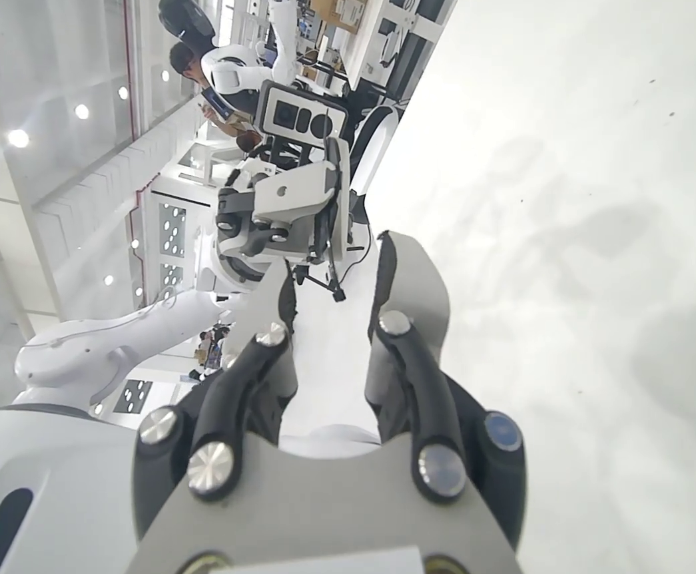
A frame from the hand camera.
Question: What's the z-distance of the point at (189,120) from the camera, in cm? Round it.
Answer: Somewhere near 527 centimeters.

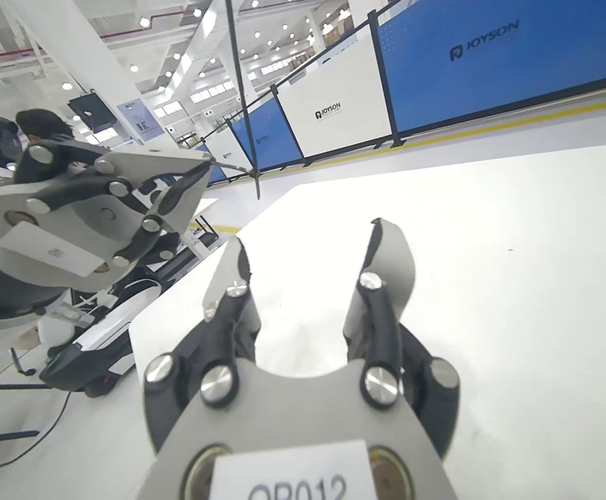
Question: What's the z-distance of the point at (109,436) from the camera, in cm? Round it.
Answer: Somewhere near 111 centimeters.

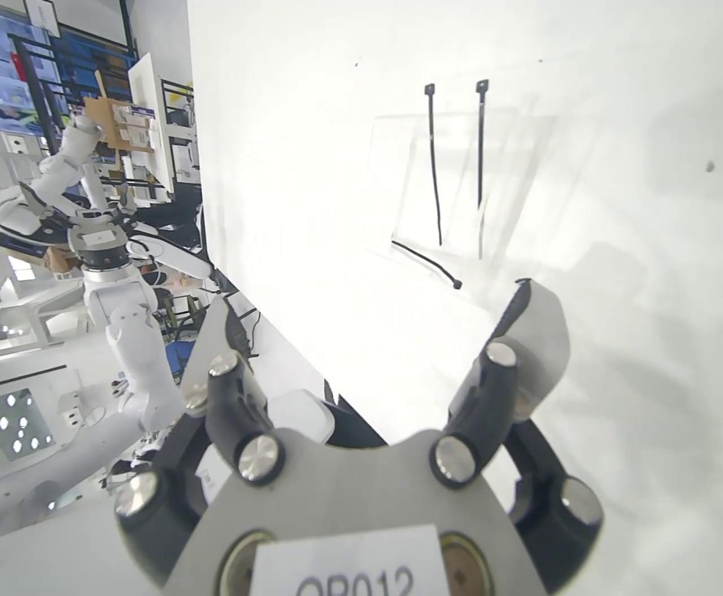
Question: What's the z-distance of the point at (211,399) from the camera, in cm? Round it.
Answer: Somewhere near 7 centimeters.

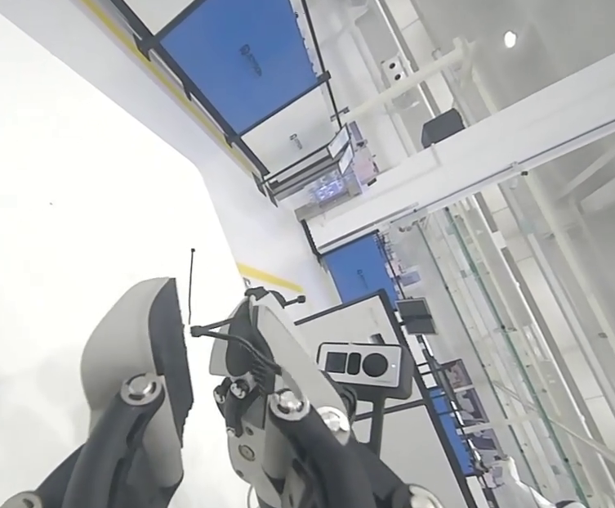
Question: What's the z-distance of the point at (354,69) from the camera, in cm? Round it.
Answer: Somewhere near 478 centimeters.

